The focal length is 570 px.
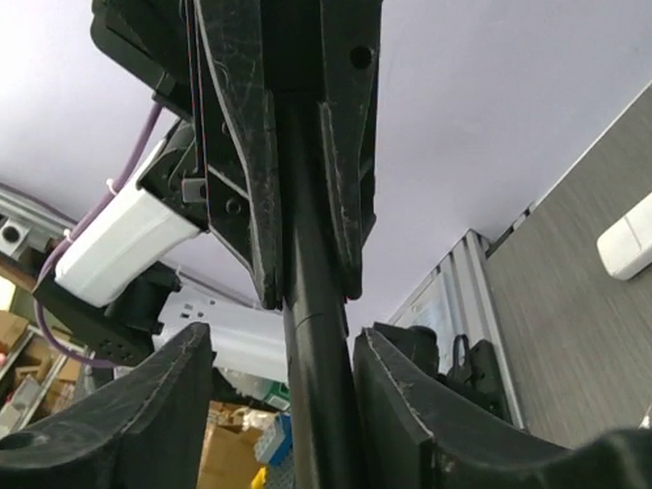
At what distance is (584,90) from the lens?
2.253 feet

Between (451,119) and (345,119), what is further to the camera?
(451,119)

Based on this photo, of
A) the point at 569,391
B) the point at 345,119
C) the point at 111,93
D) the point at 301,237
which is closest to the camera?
the point at 301,237

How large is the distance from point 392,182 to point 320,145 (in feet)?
1.974

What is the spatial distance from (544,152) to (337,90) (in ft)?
2.020

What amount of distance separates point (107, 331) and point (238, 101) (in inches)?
14.61

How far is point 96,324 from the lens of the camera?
48.3 centimetres

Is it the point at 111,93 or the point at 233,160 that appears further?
the point at 111,93

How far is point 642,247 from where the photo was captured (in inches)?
18.46

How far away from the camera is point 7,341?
3723mm

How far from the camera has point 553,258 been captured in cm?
59.8

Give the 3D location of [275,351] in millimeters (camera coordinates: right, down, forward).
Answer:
(-46, 95, 498)

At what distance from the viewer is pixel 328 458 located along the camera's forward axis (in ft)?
0.368

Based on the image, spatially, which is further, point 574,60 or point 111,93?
point 111,93

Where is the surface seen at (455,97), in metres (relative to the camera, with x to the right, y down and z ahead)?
(0.155, -0.178, 0.703)

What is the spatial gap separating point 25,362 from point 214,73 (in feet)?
13.755

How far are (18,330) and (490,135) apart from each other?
12.838 ft

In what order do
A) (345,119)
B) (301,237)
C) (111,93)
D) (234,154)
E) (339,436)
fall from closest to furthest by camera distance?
(339,436) → (301,237) → (345,119) → (234,154) → (111,93)

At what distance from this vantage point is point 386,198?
31.01 inches

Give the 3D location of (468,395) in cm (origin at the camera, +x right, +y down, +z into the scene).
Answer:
(14.0, 15.0, 56.3)

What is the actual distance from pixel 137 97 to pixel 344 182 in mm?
621

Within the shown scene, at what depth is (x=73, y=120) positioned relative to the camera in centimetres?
74.5

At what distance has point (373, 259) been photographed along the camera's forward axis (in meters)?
0.847
